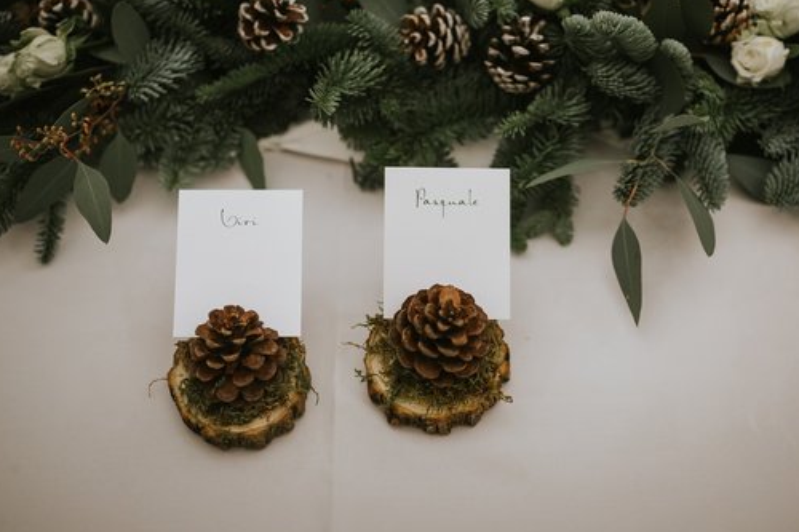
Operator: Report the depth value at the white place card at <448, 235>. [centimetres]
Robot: That's 59.9 centimetres.
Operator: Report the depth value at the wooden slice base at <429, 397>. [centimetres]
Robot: That's 58.9 centimetres.
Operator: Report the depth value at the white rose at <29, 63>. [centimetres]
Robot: That's 63.3 centimetres.
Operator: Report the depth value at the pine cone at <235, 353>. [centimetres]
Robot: That's 56.5 centimetres.
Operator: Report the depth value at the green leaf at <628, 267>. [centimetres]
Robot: That's 61.1 centimetres.
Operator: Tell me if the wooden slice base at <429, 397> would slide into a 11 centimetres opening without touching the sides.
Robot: Yes.
